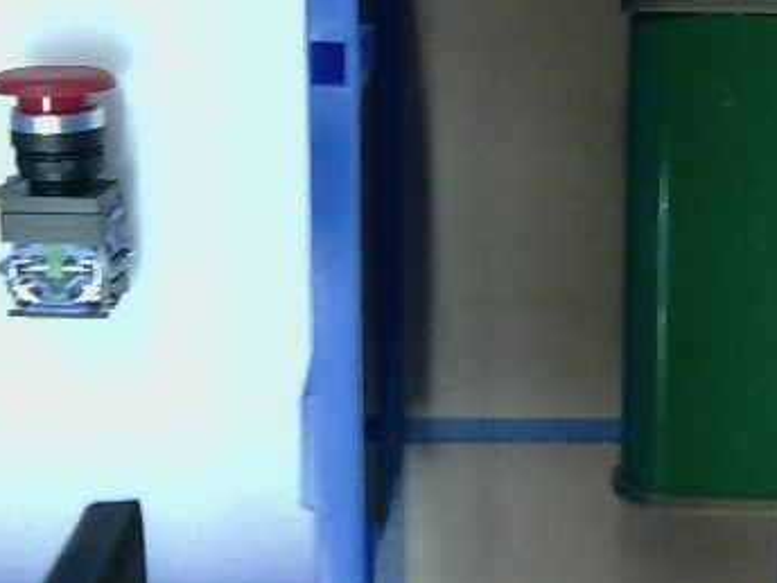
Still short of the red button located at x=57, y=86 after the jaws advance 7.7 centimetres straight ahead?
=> yep
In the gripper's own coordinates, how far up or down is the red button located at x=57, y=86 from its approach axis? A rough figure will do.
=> It's 2 inches up in the gripper's frame.
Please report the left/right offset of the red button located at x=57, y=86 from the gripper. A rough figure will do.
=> Close to 5 inches to the left.
